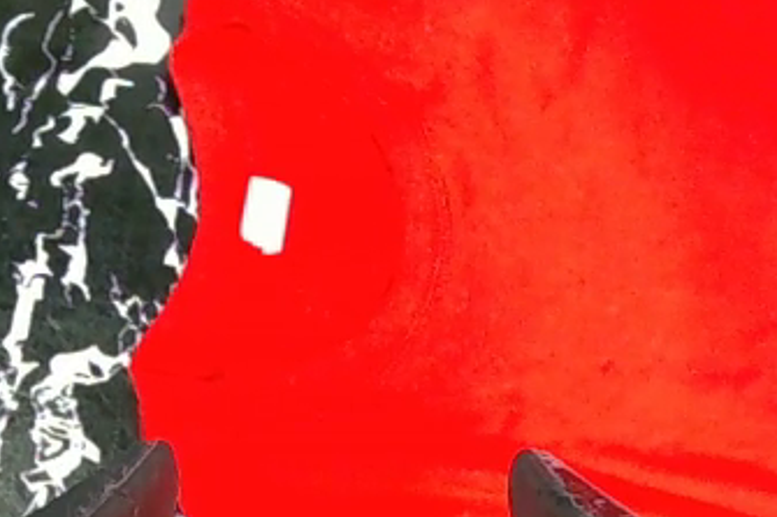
- Tell me whether the white label at (x=270, y=214) is left or right of the end effector.
A. right B. left
- B
- What's the approach-axis offset to the white label at (x=270, y=214) from the fingertips?
A. 7.8 in B. 11.7 in
- A
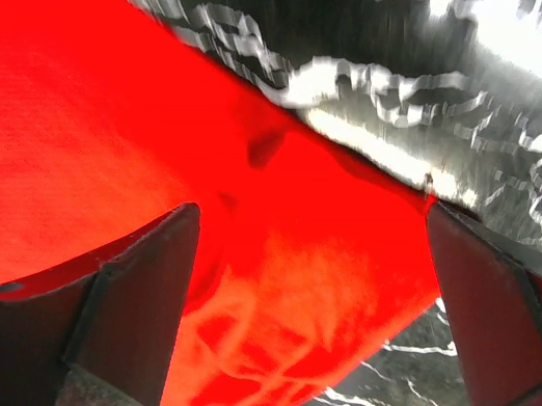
- Tell me whether the red cloth at (x=137, y=137) is left or right of the end effector.
A. left B. right
- A
- What's the approach-axis offset to the red cloth at (x=137, y=137) from the fingertips?
A. 1.3 in B. 0.8 in C. 2.1 in
- C
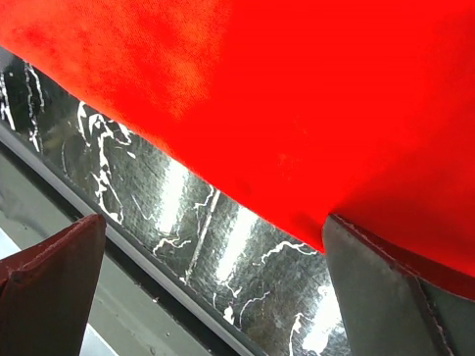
- Tell me whether the hem at (x=249, y=198) is left or right of the end effector.
A. right B. left
- A
- What's the approach-axis offset to the hem at (x=249, y=198) from the fingertips? Report lengths in inches.
- 0.7 in
